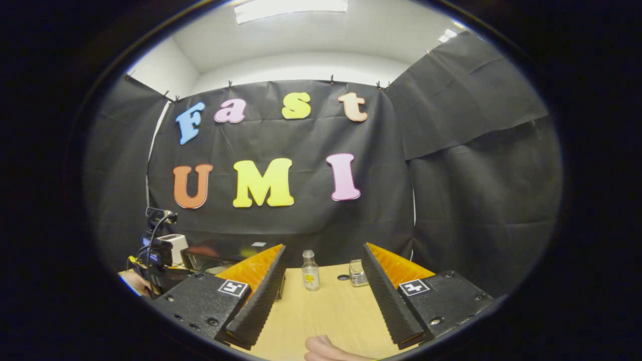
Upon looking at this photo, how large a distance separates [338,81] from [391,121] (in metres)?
0.577

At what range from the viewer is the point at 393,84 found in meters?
0.991

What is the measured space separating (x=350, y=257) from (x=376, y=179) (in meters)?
0.564

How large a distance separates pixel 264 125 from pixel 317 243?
886mm

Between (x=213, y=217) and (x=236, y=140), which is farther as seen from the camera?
(x=236, y=140)

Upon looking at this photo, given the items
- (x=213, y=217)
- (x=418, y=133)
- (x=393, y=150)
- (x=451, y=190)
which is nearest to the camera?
(x=451, y=190)

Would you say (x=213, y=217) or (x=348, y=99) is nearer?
(x=213, y=217)

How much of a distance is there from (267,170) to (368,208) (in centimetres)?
64.5

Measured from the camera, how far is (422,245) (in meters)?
0.804

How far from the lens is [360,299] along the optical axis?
0.397m

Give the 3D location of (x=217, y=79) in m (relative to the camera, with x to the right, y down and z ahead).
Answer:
(-1.153, -1.310, 1.122)

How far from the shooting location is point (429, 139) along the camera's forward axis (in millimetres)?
770

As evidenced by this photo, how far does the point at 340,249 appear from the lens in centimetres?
86.2

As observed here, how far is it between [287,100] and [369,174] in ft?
2.685

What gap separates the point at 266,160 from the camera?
0.907 metres

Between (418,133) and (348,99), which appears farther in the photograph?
(348,99)

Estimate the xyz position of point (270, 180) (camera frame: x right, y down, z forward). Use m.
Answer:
(-0.296, -0.021, 0.892)

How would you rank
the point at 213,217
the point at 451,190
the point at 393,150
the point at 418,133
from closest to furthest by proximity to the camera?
the point at 451,190, the point at 213,217, the point at 418,133, the point at 393,150

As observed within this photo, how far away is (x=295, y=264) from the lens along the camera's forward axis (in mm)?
808

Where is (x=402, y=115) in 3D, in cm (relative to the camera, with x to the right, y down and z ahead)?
(58.8, -57.3, 97.8)

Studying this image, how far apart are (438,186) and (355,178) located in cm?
50.1

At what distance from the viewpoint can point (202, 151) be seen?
2.600 ft

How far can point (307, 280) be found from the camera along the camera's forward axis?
0.484 meters
